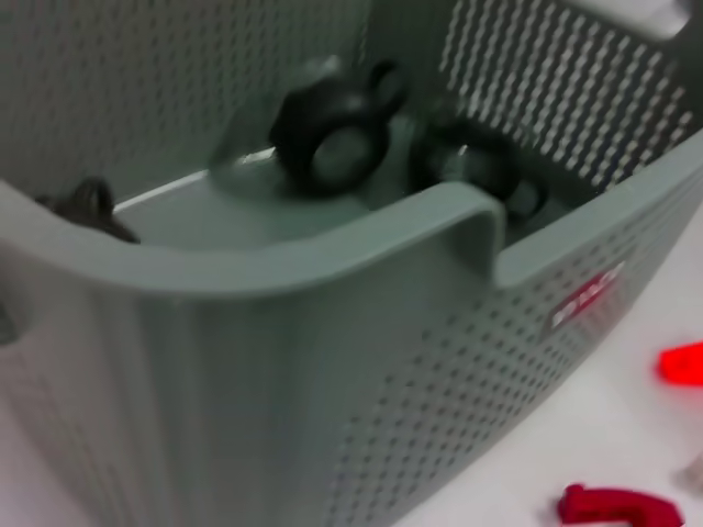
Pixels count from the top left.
Please compare point (221, 161) and point (323, 280) and say which is nearer to the camera. Point (323, 280).
Please compare point (372, 429) and point (315, 139) and say which is nearer to the camera. Point (372, 429).
Please compare point (95, 205) and point (322, 405) and say which is nearer to the camera. Point (322, 405).
Distance between point (372, 429) and point (95, 205) please 9.6 inches.
